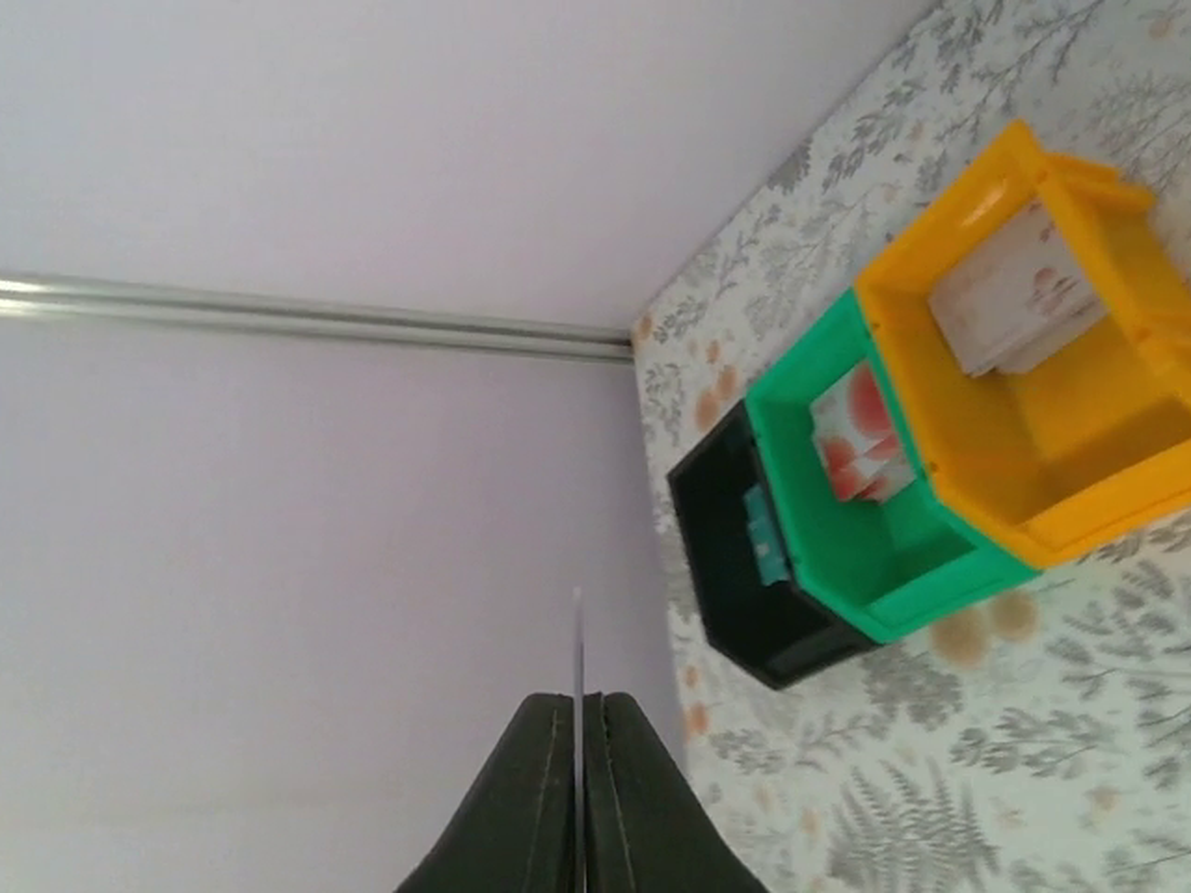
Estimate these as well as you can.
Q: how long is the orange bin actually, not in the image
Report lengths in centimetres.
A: 18.7 cm
